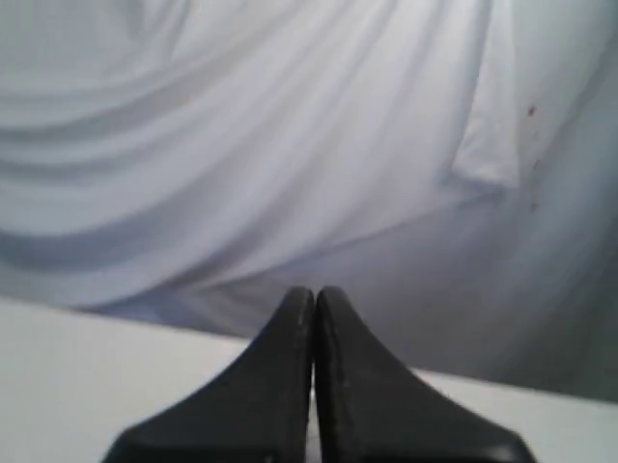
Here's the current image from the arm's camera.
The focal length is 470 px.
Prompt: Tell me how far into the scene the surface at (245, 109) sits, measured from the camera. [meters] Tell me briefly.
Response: The surface at (245, 109) is at a depth of 1.260 m.

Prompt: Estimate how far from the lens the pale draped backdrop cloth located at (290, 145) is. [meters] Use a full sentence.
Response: The z-distance from the camera to the pale draped backdrop cloth located at (290, 145) is 1.267 m.

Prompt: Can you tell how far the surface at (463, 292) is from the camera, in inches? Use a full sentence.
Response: Seen from the camera, the surface at (463, 292) lies at a depth of 51.1 in.

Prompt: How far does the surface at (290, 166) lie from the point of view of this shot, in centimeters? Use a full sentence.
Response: Along the camera's viewing axis, the surface at (290, 166) is 128.8 cm out.

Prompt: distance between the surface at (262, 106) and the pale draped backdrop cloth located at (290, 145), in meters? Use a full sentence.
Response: The direct distance between the surface at (262, 106) and the pale draped backdrop cloth located at (290, 145) works out to 0.124 m.

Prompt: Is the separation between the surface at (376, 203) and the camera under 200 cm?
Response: yes

